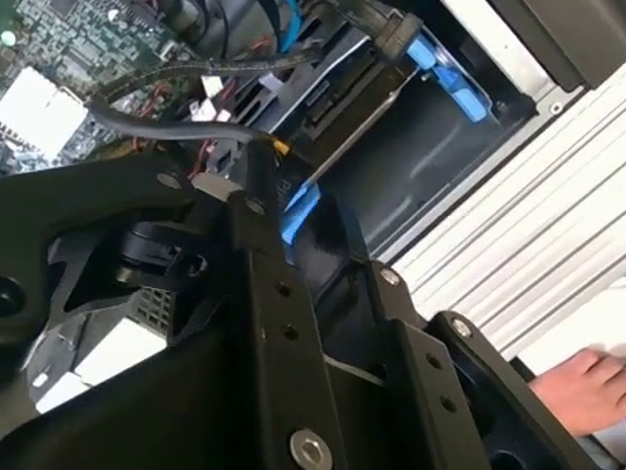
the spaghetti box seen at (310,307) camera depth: not in frame
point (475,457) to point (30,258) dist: 0.070 m
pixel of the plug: (386,30)
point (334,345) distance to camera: 0.118 m
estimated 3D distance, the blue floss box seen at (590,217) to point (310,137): can't see any blue floss box
